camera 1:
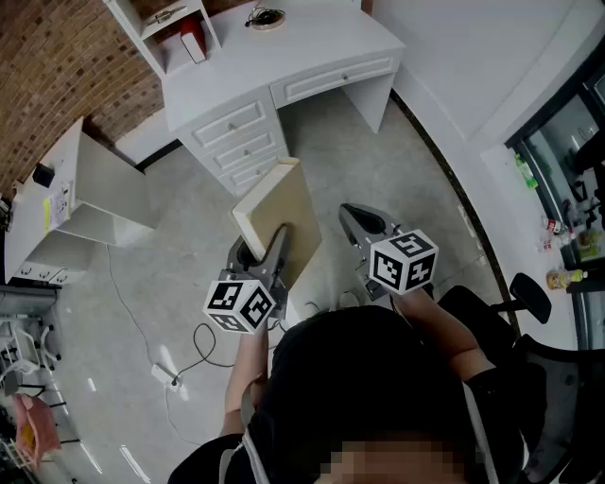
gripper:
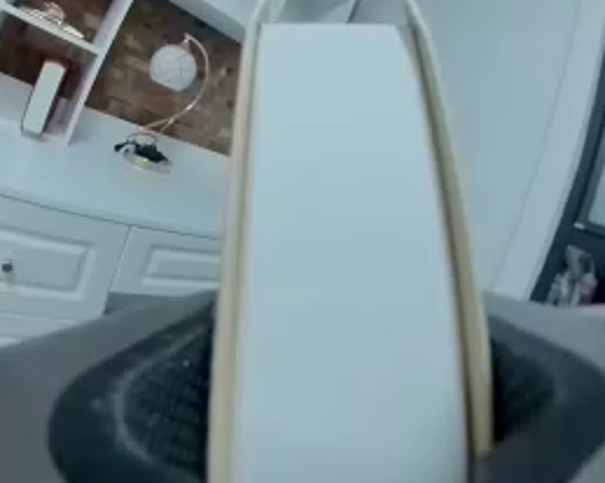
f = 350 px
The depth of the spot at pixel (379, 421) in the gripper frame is 79 mm.
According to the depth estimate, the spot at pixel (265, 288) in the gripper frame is 87 mm from the camera.
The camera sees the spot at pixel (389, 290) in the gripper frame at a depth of 81 mm.
